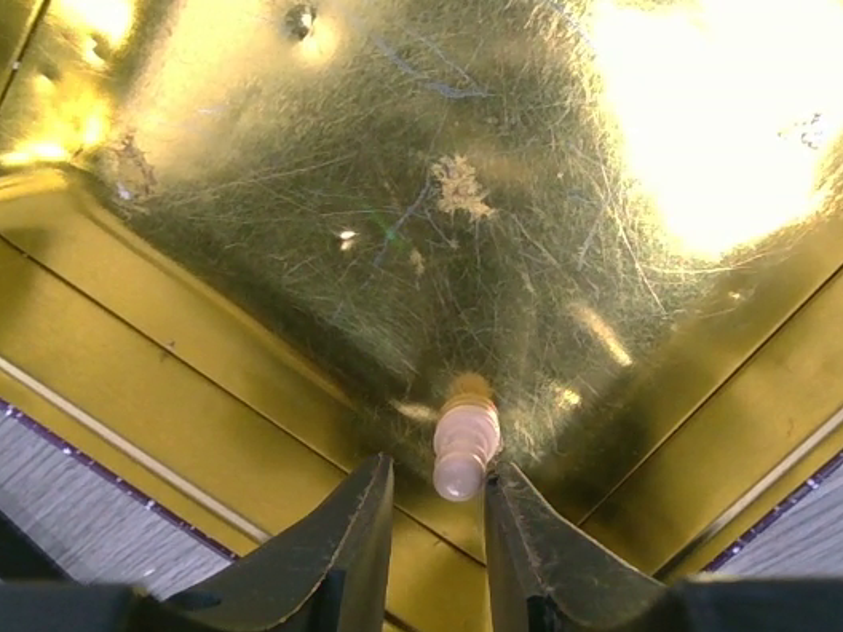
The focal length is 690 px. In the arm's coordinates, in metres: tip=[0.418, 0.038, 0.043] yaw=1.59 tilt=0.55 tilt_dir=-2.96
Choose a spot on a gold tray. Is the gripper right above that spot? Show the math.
Gold tray: at (224, 216)
Going straight down, the gripper lands at: (434, 474)
Offset right in the image ≈ -0.050 m
Offset up in the image ≈ 0.053 m
Image right, in the arm's axes = (cos(yaw), sin(yaw)) = (cos(1.59), sin(1.59)) = (-0.019, 1.000)
Image up, in the arm's axes = (-sin(yaw), cos(yaw)) = (-1.000, -0.019)
Move = offset right × image right + offset up × image up = -0.050 × (-0.019, 1.000) + 0.053 × (-1.000, -0.019) = (-0.052, -0.051) m
Goal = tip + move = (0.418, 0.038) + (-0.052, -0.051) = (0.366, -0.013) m
Distance to move = √((-0.052)² + (-0.051)²) = 0.073 m
Lined up (within 0.02 m)? 0.073 ≥ 0.02, so no
